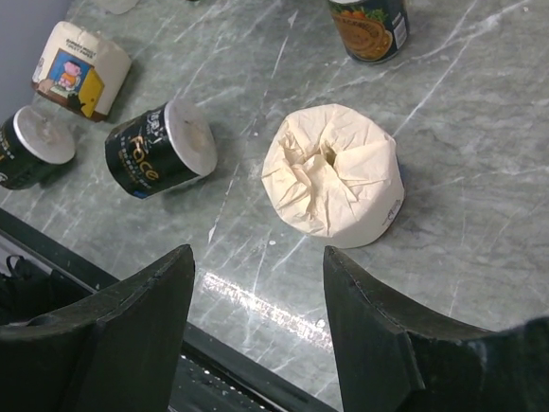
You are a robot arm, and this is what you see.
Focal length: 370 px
| depth at the spot at pixel <400, 58> (cm) | 41.8 |
| distance from camera to the spot at pixel <256, 33> (cm) | 51.0 |
| distance camera to the spot at pixel <455, 126> (cm) | 38.1 |
| camera range to the spot at pixel <510, 95> (cm) | 36.5 |
| the spot at pixel <94, 226> ↔ the spot at pixel <455, 126> distance (cm) | 51.6 |
